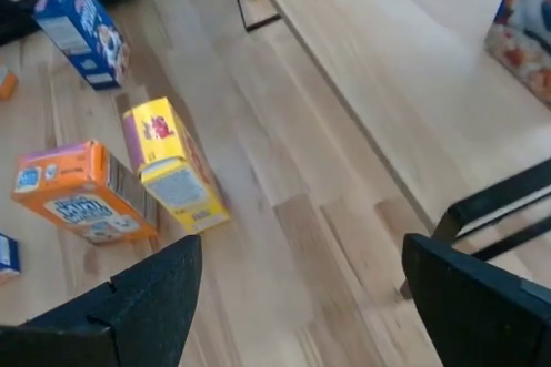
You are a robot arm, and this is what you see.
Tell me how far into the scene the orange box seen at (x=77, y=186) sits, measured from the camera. Around 285 millimetres.
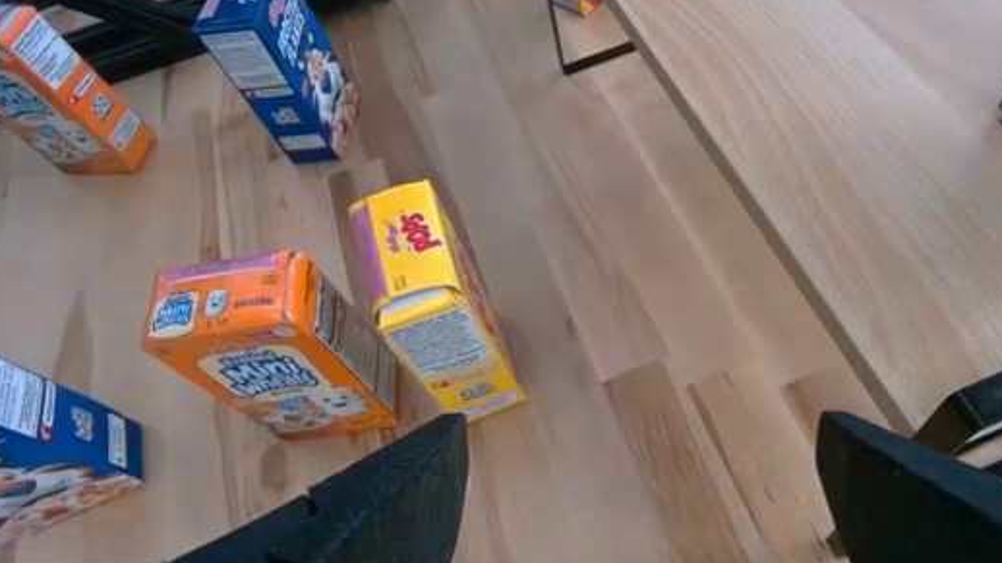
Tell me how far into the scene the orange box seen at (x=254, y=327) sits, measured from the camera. Around 274 millimetres.
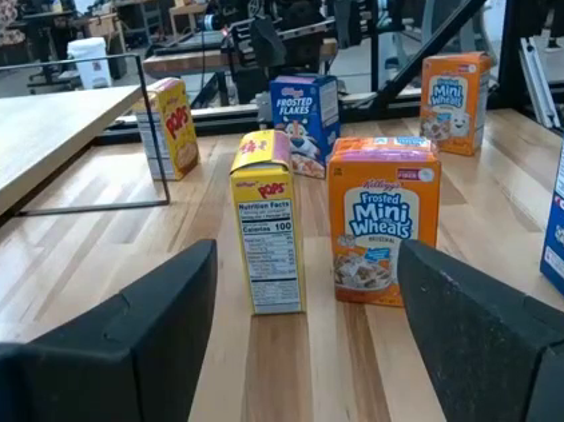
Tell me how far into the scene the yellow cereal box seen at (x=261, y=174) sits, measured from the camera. Around 285 millimetres.
